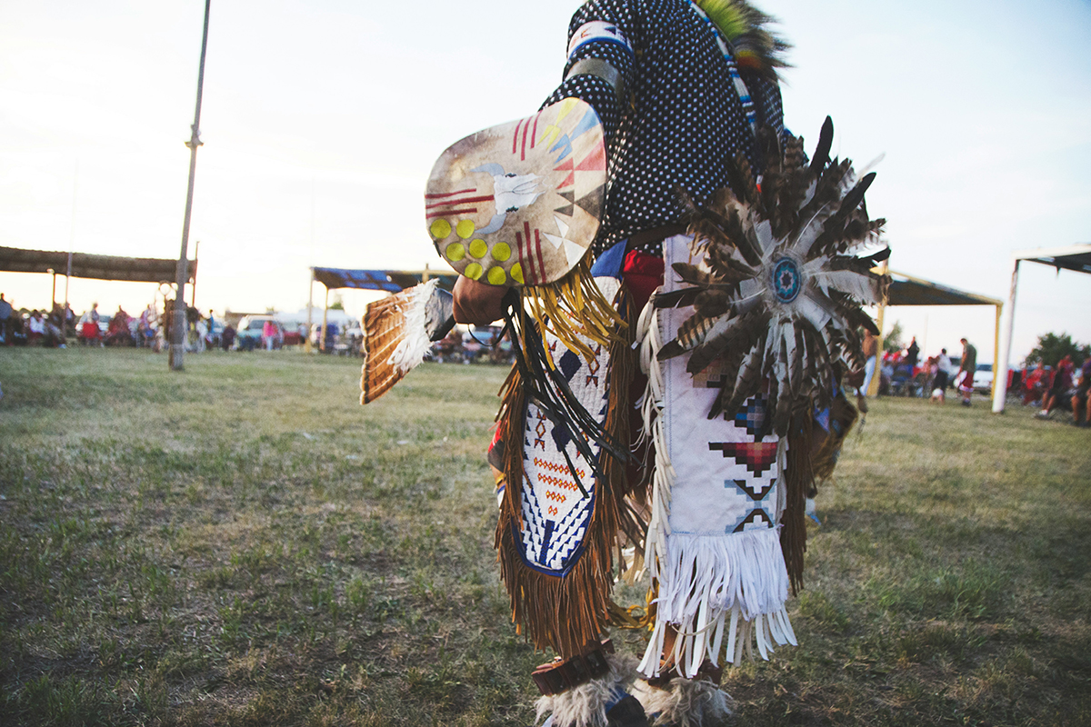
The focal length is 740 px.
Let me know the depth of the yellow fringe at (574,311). about 1.41 m
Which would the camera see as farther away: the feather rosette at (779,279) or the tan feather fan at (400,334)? the tan feather fan
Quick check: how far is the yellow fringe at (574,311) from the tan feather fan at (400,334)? about 0.62 m
